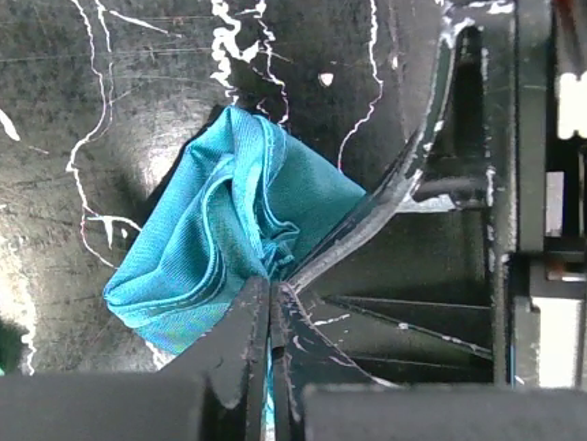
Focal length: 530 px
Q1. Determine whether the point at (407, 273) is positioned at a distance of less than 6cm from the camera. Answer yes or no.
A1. No.

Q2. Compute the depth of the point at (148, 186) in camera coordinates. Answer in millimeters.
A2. 169mm.

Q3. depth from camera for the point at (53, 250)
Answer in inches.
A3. 6.3in.

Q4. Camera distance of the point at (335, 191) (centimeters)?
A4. 17.4cm.

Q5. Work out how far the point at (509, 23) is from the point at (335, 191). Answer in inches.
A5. 3.7in.

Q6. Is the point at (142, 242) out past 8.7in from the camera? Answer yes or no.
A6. No.

